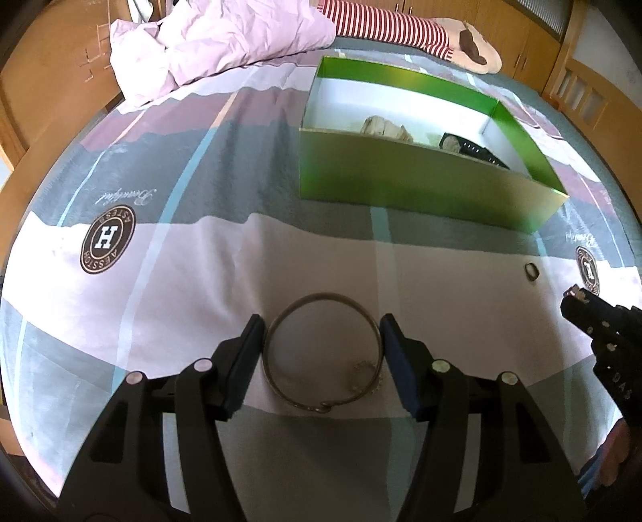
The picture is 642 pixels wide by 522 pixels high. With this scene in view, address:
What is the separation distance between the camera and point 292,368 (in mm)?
145

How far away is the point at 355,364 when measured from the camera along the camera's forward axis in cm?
14.9

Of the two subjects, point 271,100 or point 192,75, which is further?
point 192,75

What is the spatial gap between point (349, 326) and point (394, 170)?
0.391 ft

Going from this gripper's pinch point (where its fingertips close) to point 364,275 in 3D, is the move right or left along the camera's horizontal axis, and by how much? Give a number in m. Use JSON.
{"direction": "right", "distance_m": 0.032}

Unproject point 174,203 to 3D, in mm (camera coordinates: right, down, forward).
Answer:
(-142, -50, 205)

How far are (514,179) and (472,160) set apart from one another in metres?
0.051

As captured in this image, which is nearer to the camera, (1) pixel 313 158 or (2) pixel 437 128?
(1) pixel 313 158

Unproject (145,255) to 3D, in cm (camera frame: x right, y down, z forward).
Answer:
(-15.3, 0.0, 17.6)

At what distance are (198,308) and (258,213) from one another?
0.303ft

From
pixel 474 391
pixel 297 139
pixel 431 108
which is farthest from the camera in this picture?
pixel 431 108

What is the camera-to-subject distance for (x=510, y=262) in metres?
0.195

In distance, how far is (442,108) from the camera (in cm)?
28.8

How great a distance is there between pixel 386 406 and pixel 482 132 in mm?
412

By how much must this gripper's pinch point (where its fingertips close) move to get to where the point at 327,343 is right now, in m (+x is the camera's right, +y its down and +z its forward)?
(0.004, 0.023, 0.024)

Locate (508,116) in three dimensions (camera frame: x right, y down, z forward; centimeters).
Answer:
(27.0, -20.0, 23.5)

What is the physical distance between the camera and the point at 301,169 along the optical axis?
0.600 feet

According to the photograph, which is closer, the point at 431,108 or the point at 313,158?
the point at 313,158

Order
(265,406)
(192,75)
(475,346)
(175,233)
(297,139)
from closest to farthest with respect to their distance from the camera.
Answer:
(265,406) → (475,346) → (175,233) → (297,139) → (192,75)

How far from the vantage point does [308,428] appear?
0.126 metres

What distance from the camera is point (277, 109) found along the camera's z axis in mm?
292

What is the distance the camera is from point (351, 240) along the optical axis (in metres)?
0.196

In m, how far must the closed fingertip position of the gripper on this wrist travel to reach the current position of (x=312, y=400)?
0.057

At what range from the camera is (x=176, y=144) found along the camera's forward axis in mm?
252

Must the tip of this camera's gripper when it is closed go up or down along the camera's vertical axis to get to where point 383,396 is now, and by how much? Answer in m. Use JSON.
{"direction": "down", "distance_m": 0.057}

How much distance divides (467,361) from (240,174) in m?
0.258

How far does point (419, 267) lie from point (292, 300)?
10.3 centimetres
